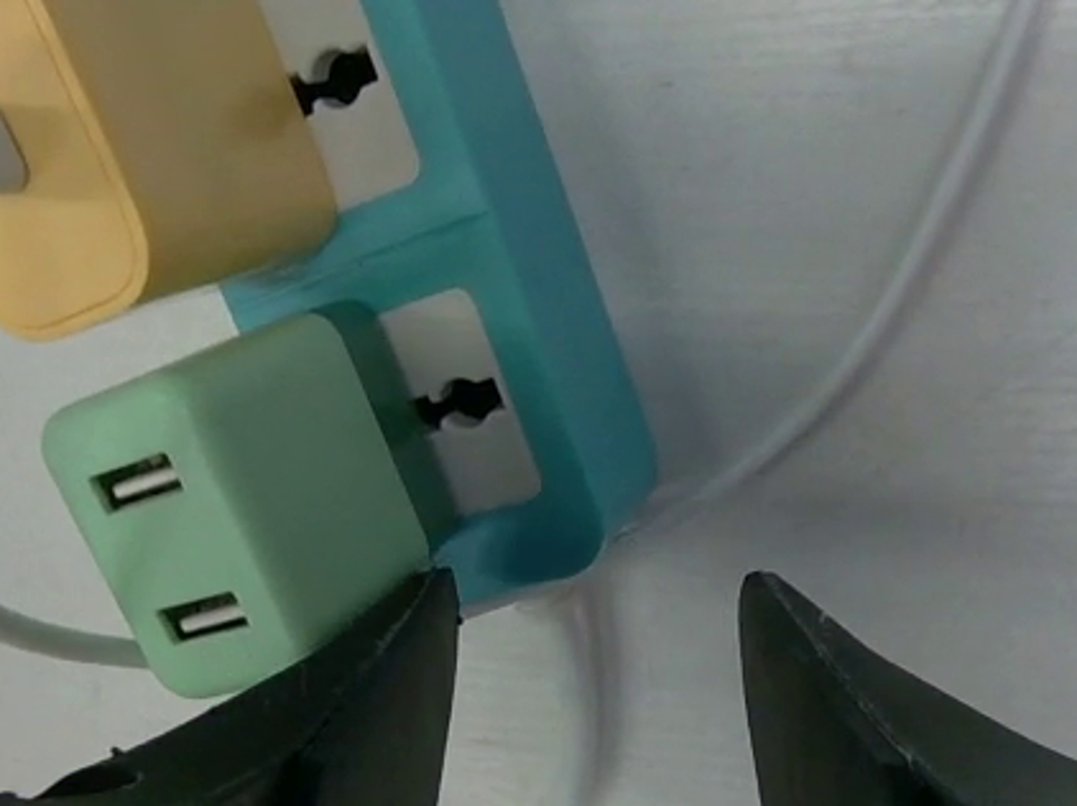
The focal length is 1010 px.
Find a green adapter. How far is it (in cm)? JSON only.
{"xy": [253, 485], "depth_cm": 11.8}
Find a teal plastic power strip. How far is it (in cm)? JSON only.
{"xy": [486, 228], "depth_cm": 14.3}
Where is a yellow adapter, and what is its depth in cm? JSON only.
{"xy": [133, 77], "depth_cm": 11.3}
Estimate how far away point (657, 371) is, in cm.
17.3
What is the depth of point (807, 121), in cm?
15.2
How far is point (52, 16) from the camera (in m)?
0.105
